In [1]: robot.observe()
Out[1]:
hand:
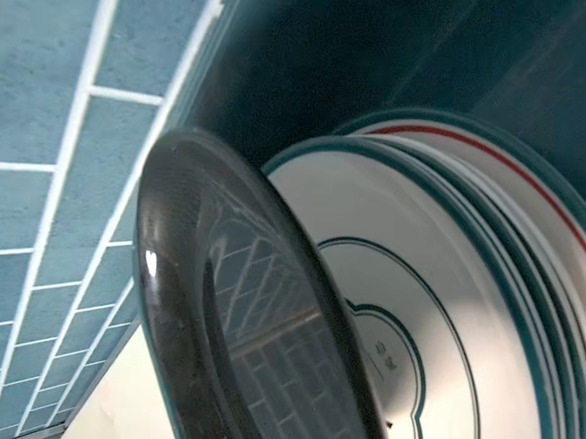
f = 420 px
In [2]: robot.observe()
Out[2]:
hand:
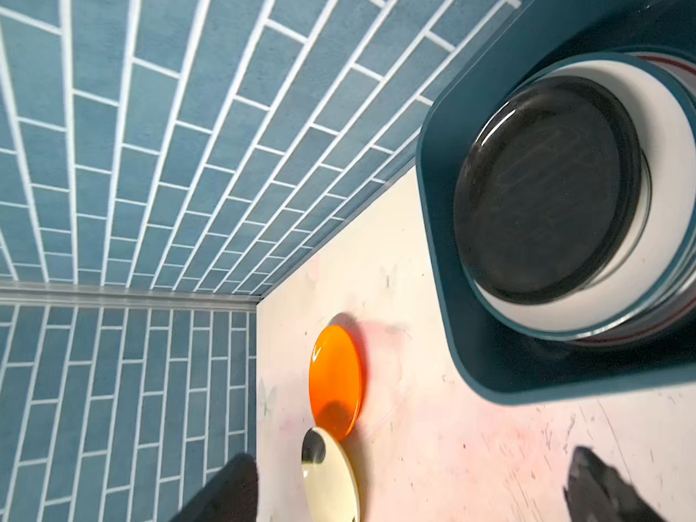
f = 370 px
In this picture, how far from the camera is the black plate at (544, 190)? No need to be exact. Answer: 10 in
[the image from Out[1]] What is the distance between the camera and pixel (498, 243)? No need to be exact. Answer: 4 in
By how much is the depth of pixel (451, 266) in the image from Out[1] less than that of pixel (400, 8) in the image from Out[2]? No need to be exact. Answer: 8 in
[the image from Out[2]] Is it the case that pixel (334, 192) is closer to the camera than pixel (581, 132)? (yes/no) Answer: No
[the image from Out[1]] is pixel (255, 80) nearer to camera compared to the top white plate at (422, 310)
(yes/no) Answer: No
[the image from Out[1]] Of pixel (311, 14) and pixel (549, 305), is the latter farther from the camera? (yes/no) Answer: No
